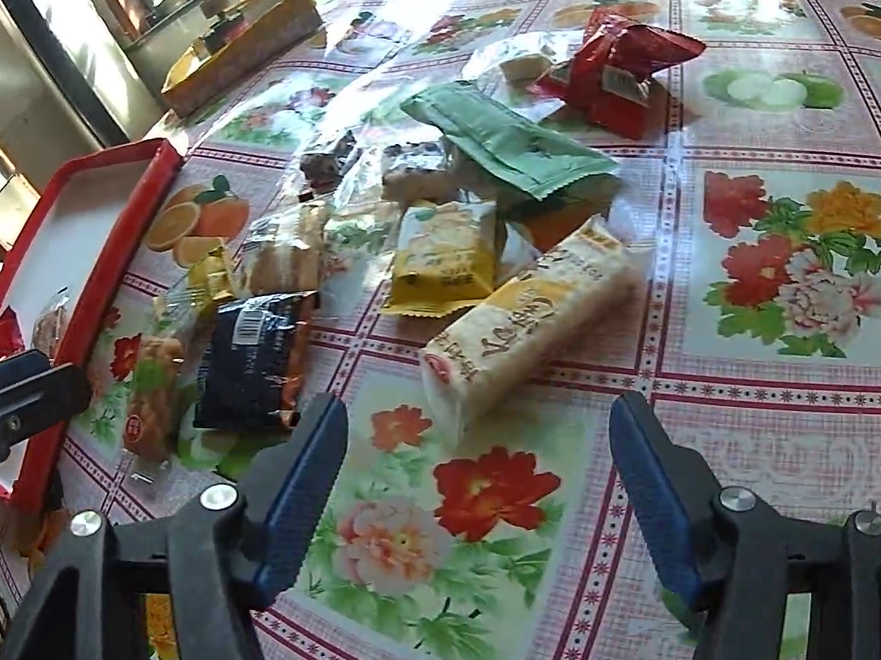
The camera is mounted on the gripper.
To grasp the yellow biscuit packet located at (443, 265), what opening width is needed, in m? Around 0.044 m
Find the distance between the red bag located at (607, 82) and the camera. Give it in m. Around 0.234 m
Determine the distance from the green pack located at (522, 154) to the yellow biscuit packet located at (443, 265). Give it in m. Around 0.069 m
